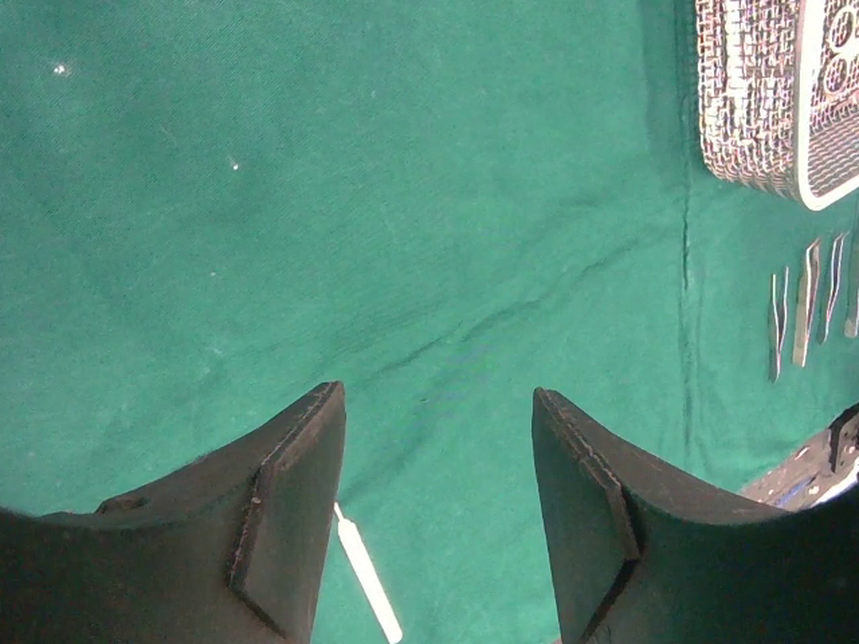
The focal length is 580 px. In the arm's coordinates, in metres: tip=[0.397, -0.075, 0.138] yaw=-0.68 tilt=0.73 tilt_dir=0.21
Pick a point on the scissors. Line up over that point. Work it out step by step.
Scissors: pixel (850, 46)
Going straight down, the gripper lands at: (301, 289)
Gap right in the picture ≈ 0.369 m
Gap up in the picture ≈ 0.118 m
Picture right, in the arm's axes = (cos(yaw), sin(yaw)) = (cos(-0.68), sin(-0.68)) = (0.778, -0.629)
Picture up, in the arm's axes = (-sin(yaw), cos(yaw)) = (0.629, 0.778)
Move = gap right * picture right + gap up * picture up = 0.369 * (0.778, -0.629) + 0.118 * (0.629, 0.778) = (0.361, -0.140) m
Goal = tip + move = (0.397, -0.075) + (0.361, -0.140) = (0.758, -0.215) m
Distance to move = sqrt(0.361^2 + (-0.140)^2) = 0.387 m
Lined up before the move (within 0.02 m)? 0.387 >= 0.02, so no
